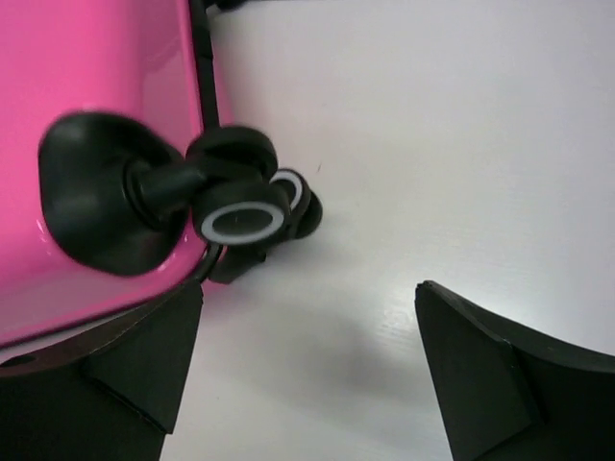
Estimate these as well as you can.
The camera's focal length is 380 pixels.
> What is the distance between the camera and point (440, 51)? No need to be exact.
15 inches
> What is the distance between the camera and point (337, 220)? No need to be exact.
15 inches
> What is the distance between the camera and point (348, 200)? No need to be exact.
15 inches
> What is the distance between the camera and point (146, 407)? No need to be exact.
4 inches
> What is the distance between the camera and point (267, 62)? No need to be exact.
17 inches
